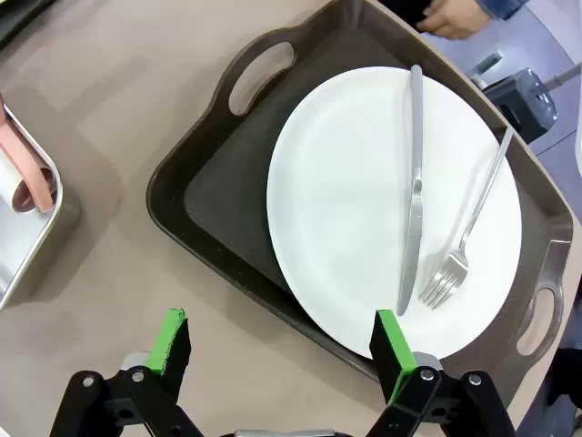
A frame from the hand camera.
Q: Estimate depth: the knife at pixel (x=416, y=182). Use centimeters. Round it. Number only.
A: 26
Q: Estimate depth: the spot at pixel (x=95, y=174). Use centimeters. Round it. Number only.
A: 23
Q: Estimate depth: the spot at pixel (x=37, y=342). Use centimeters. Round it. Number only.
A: 20
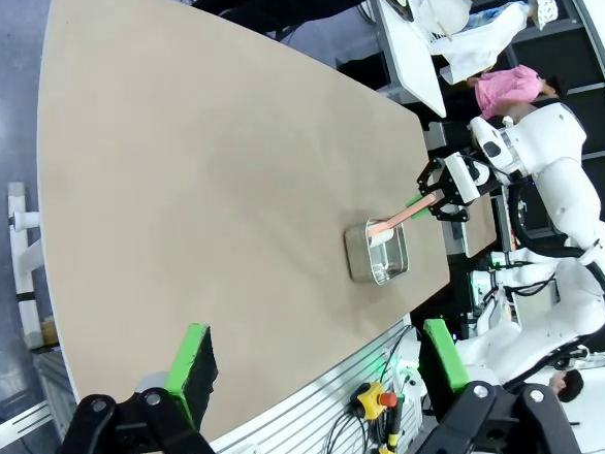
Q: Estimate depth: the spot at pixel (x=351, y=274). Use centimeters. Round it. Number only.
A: 71
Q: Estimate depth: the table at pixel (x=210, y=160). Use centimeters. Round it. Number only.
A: 48
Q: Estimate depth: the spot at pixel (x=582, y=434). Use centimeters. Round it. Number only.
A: 83
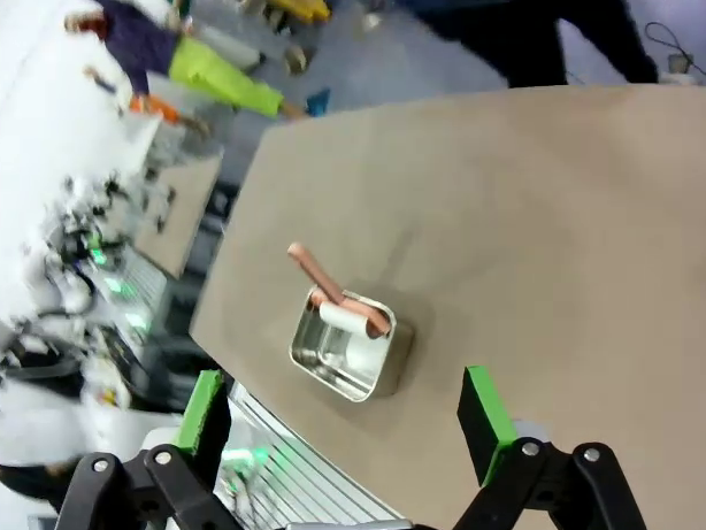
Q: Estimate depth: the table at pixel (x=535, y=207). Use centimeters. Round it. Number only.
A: 46
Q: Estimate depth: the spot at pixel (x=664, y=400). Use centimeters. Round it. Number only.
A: 30
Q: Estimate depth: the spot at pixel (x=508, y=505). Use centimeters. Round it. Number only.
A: 7
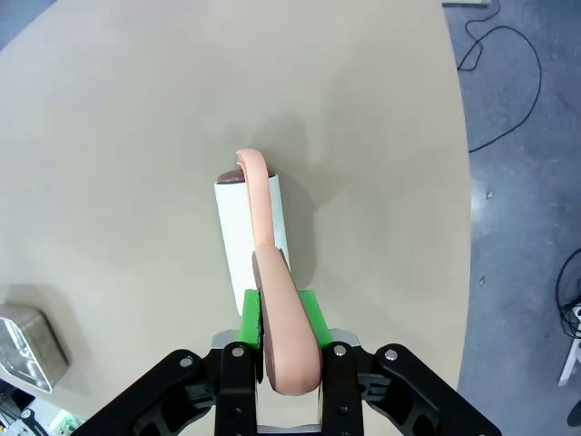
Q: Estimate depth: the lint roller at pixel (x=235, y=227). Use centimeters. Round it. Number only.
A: 21
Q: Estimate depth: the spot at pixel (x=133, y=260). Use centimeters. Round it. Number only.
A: 30
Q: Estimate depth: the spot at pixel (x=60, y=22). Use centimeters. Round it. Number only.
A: 24
